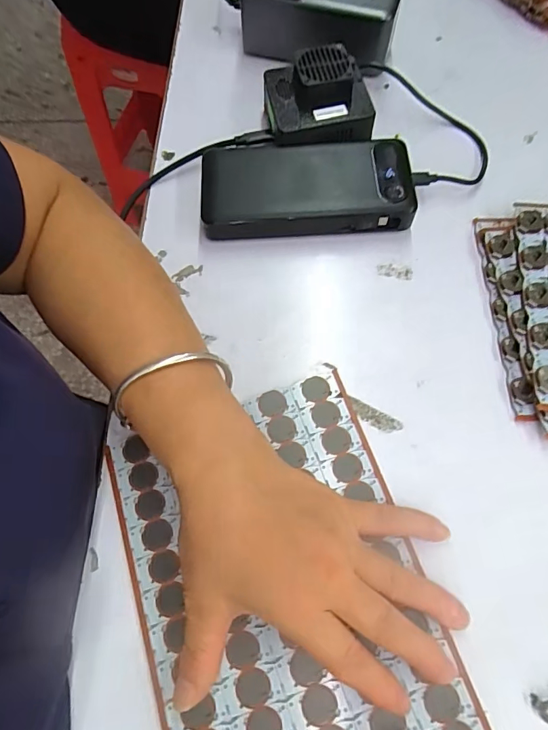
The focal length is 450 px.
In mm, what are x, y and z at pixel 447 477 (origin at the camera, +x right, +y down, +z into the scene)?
(107, 69, 277)

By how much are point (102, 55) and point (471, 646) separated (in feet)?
3.406

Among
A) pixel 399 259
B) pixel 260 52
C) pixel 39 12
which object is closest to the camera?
pixel 399 259

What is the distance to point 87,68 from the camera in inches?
35.54

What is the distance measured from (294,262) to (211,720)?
0.954 ft

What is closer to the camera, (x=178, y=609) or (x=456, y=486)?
(x=178, y=609)

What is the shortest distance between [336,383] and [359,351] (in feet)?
0.098

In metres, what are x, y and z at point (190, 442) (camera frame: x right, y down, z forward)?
(-0.042, 0.039, 0.225)

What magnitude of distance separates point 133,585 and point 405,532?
6.24 inches

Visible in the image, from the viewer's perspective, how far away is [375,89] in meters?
0.425

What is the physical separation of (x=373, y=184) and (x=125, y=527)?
0.291 meters

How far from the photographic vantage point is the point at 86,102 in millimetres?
1047

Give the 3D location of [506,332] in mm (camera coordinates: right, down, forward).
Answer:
(160, -22, 313)

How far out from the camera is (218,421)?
23.5cm

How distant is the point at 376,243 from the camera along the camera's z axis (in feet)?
1.153

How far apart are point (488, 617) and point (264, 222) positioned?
288mm

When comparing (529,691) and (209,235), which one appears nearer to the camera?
(529,691)

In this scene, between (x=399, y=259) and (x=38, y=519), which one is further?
(x=399, y=259)

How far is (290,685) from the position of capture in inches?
9.16

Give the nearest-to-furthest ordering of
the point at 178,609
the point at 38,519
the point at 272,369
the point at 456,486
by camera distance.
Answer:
1. the point at 38,519
2. the point at 178,609
3. the point at 456,486
4. the point at 272,369

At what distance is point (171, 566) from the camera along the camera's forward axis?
10.14 inches

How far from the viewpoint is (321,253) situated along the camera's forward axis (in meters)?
0.349

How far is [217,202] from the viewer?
33.5 cm
